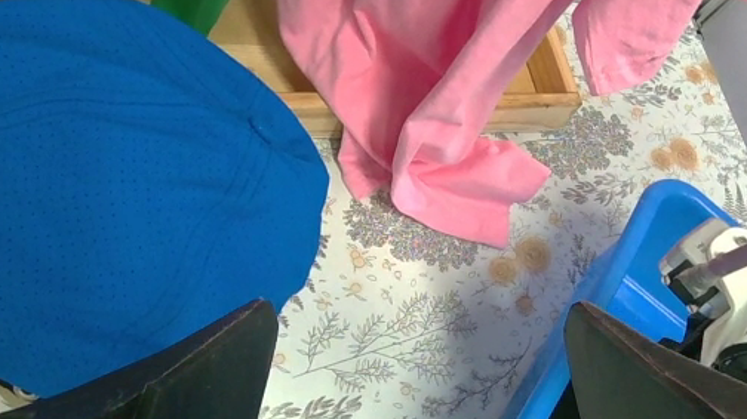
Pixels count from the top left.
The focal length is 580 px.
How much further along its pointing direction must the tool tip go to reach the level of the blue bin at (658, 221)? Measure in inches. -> About 10.7 inches along the axis.
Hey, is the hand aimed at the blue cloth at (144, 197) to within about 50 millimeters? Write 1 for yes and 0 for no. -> 0
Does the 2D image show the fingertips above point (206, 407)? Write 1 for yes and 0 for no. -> 1.
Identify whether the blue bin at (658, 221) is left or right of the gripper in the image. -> I'm going with right.
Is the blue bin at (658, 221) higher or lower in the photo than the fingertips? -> In the photo, the blue bin at (658, 221) appears higher than the fingertips.
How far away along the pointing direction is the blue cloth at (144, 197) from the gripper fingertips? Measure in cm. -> About 7.6 centimeters.
